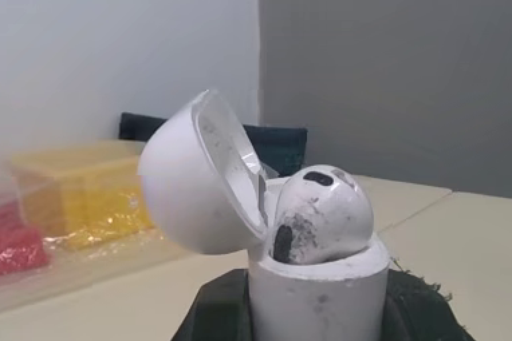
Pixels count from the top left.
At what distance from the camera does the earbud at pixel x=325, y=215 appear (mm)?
Close to 70 mm.
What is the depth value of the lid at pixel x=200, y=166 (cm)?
Roughly 6.8 cm.
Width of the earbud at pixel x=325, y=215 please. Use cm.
1.4 cm, roughly.
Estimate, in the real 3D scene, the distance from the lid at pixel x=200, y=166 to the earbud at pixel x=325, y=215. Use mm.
I get 18 mm.
